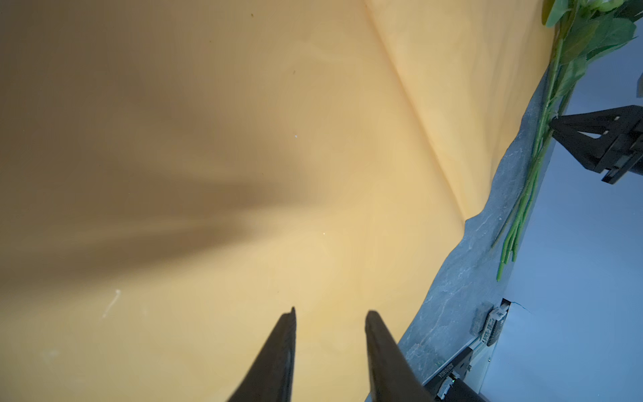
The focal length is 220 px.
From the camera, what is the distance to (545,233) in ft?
1.60

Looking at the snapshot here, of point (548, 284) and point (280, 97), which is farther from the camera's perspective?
point (548, 284)

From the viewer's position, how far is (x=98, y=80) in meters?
0.08

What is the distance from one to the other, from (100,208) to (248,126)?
64mm

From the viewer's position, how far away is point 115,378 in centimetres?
10.2

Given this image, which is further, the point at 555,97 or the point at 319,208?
the point at 555,97

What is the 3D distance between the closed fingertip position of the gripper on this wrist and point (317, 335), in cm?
9.3

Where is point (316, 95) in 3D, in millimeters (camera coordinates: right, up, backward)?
(-5, 52, -122)

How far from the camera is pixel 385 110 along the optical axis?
0.15 metres

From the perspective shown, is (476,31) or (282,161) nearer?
(282,161)

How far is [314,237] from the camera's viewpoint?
0.15 metres

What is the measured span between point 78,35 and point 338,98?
0.343 feet

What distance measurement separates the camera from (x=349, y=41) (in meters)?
0.12

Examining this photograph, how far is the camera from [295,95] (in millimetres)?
116

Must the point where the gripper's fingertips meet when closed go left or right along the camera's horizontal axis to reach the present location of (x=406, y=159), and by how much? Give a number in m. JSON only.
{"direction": "right", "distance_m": 0.065}

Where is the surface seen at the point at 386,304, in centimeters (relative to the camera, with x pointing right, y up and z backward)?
(6.1, -9.7, -22.1)

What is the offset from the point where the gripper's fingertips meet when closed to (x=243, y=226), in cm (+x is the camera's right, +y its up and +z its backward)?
(-4.2, 3.7, -2.4)

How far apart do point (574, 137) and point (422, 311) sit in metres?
0.32

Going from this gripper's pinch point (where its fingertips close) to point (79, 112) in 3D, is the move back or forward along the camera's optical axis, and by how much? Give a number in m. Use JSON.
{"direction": "back", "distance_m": 0.018}

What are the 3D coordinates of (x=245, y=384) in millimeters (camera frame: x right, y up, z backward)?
(-21, -46, -60)

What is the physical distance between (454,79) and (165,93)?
20.5cm

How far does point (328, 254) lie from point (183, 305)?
0.285 ft

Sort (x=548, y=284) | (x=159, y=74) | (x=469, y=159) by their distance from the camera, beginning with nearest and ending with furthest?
(x=159, y=74) → (x=469, y=159) → (x=548, y=284)

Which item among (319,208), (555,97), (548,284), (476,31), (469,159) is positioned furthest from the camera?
(548,284)

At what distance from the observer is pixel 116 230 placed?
0.293 feet

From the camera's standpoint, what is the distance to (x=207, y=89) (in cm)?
9.4

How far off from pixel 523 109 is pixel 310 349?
366 mm
